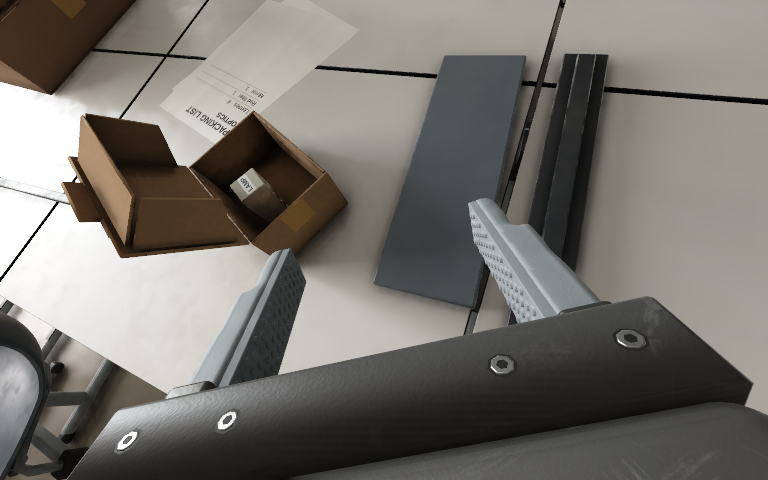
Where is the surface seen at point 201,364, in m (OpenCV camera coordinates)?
(-0.053, 0.036, 0.097)

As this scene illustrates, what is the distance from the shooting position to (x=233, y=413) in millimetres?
62

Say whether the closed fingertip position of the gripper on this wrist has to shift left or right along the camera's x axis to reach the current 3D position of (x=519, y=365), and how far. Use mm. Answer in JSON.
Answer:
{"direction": "right", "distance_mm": 23}

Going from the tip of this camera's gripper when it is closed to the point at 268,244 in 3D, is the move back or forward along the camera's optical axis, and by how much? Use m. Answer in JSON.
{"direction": "forward", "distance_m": 0.212}

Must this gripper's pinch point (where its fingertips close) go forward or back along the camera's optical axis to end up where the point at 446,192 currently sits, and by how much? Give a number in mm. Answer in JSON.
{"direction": "forward", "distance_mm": 230}

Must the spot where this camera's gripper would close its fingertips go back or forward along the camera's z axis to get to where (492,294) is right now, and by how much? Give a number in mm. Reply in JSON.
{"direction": "forward", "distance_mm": 186}

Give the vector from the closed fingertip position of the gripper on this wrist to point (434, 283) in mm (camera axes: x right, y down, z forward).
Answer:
(53, 43, 192)

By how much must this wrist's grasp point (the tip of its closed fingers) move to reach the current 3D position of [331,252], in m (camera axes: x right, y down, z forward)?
(-0.063, 0.013, 0.249)

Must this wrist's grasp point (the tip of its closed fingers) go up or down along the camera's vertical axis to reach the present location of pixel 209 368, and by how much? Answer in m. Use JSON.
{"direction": "down", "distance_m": 0.034}

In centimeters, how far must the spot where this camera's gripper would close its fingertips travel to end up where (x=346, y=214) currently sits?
27.1

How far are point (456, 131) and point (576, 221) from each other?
0.569 ft

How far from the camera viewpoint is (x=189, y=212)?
281 millimetres

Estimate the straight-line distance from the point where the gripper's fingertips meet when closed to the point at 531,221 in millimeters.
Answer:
247

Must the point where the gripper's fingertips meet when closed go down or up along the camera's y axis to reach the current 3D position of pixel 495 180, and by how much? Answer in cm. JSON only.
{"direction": "up", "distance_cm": 6.8}

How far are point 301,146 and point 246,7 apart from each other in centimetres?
40.6

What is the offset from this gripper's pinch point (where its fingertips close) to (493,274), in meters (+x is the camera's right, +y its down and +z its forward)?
(0.041, 0.011, -0.029)

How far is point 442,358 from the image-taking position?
61mm

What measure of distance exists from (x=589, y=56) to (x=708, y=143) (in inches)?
6.26

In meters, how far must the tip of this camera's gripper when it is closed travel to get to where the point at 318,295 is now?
0.25

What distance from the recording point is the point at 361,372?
0.206 ft
